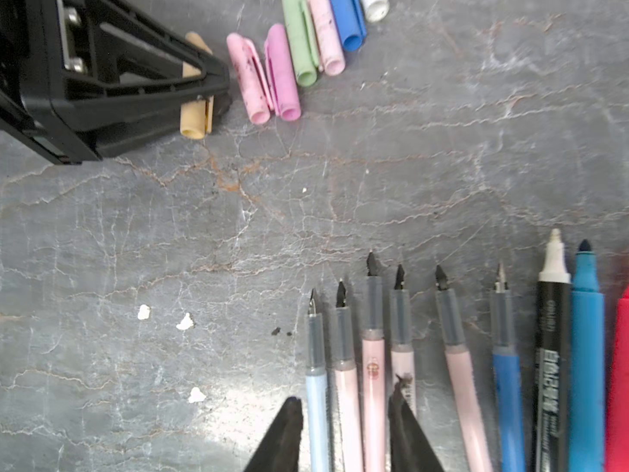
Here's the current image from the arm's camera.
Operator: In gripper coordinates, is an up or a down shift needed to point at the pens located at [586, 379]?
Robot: Down
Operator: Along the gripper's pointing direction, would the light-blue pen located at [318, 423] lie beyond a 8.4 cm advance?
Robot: Nope
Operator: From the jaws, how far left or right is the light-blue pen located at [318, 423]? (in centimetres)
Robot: 1.2 cm left
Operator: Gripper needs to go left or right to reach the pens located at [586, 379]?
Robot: Right
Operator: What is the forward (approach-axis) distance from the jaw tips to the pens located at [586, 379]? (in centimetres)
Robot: Approx. 3.7 cm
